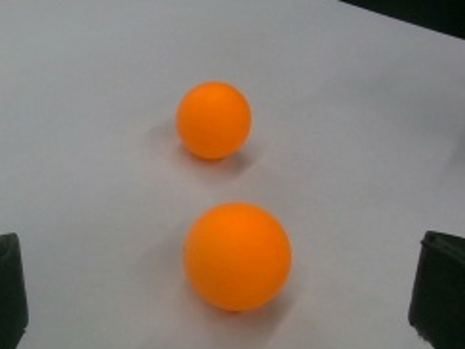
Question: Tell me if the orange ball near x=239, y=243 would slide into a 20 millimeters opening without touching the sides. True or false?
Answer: false

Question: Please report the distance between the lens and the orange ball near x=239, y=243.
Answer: It's about 14 centimeters away.

